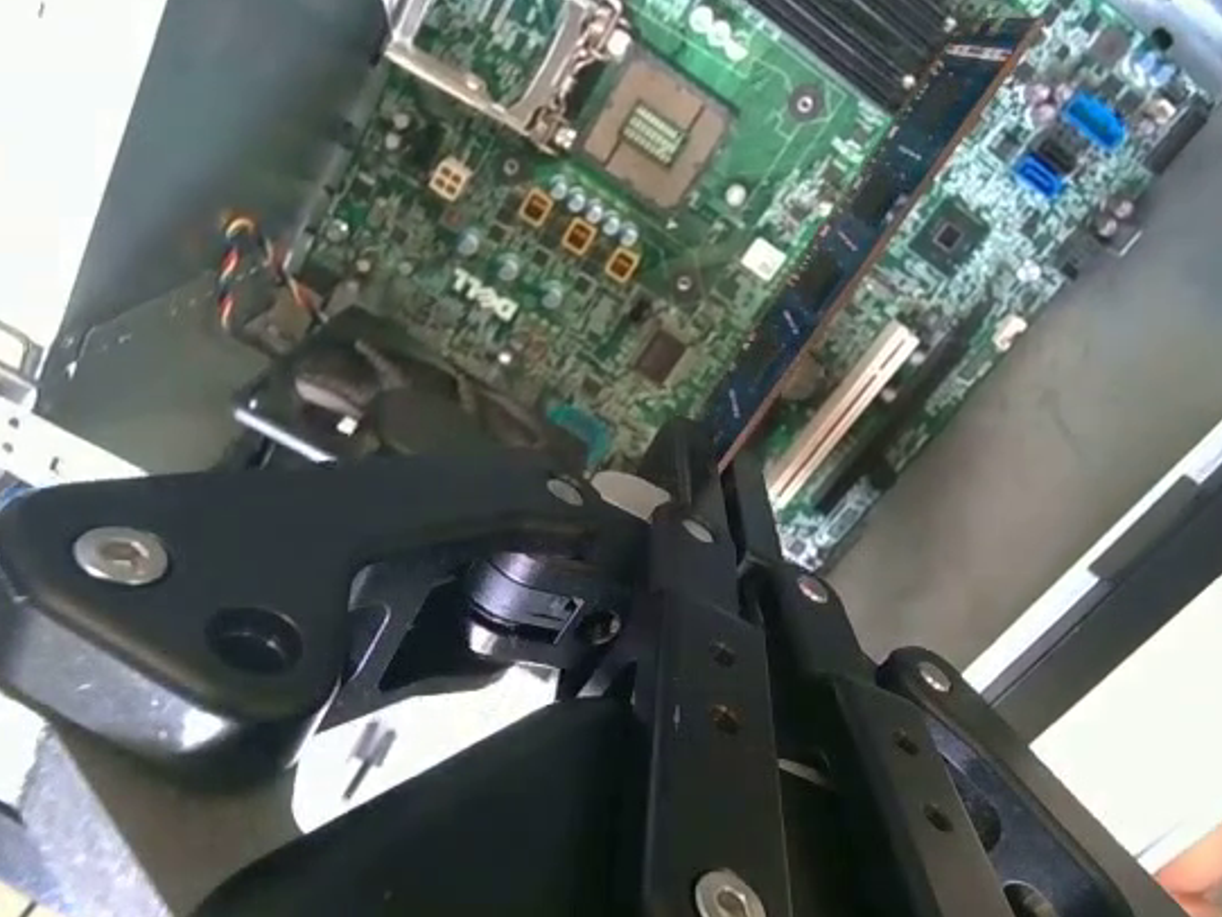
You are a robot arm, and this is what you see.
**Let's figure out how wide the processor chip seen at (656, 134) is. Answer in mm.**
41 mm.

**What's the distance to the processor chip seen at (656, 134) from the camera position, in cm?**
31.5 cm.

